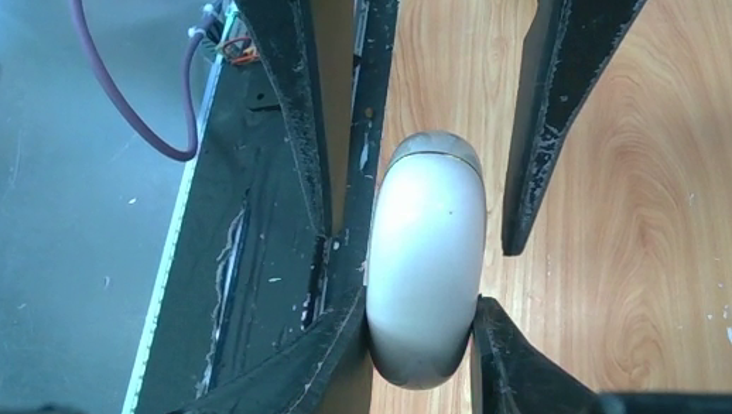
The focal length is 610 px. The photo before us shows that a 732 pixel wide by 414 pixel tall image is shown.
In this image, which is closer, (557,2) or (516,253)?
(557,2)

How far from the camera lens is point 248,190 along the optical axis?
46.2cm

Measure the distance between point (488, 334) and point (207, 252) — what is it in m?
0.37

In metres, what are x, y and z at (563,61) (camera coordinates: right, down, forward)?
(0.037, -0.027, 0.111)

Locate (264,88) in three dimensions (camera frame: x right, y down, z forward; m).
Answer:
(-0.078, -0.093, 0.500)

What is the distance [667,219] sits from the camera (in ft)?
1.06

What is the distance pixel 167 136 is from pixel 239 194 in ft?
0.35

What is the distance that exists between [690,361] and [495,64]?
23.4 cm

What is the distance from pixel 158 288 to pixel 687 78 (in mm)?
386

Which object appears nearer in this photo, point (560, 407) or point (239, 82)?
point (560, 407)

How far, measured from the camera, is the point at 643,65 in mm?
370

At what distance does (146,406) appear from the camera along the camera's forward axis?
0.42 m

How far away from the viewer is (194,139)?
50.4cm

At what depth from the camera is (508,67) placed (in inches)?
16.30

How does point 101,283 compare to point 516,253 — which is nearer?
point 516,253

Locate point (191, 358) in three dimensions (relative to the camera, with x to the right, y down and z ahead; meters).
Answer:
(-0.114, 0.101, 0.418)

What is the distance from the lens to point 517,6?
0.43 meters

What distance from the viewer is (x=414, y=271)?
11.0cm

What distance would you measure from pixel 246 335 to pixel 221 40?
27.3 cm

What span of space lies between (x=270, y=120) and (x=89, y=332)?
0.671 ft

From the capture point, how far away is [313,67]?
122mm

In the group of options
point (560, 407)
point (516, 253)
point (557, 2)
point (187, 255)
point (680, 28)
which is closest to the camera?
point (560, 407)

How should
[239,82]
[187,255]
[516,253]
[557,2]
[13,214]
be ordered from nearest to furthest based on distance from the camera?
[557,2] < [516,253] < [187,255] < [239,82] < [13,214]
